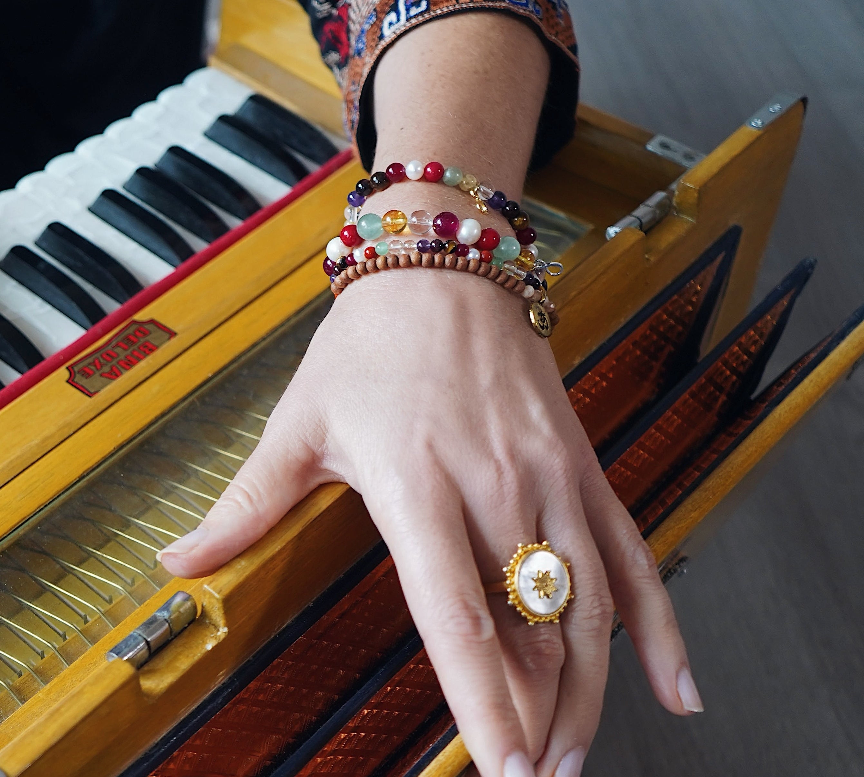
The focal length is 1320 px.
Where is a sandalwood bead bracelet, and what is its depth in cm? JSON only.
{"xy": [458, 263], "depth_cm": 38.7}
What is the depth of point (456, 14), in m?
0.45
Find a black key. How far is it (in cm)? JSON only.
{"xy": [88, 262], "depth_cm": 48.5}
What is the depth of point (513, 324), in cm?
38.6
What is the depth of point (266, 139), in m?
0.53
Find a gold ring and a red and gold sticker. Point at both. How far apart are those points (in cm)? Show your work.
Gold ring: pixel (536, 583), depth ~ 34.8 cm
Red and gold sticker: pixel (117, 356), depth ~ 44.7 cm
Offset in the image plane ~ 14.8 cm
Depth offset = 44.7 - 34.8 = 9.9 cm
Straight-line distance = sqrt(offset in the image plane**2 + depth offset**2) = sqrt(14.8**2 + 9.9**2) = 17.8 cm
